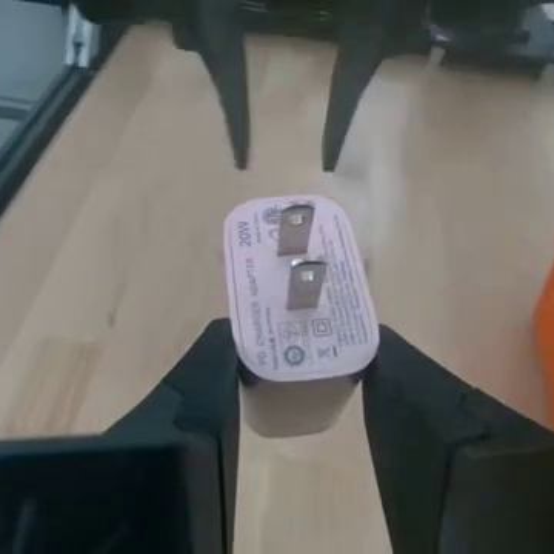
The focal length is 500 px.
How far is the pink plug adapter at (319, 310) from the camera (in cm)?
9.7
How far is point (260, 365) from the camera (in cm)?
9.0
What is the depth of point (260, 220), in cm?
10.9
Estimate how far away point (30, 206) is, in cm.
32.2
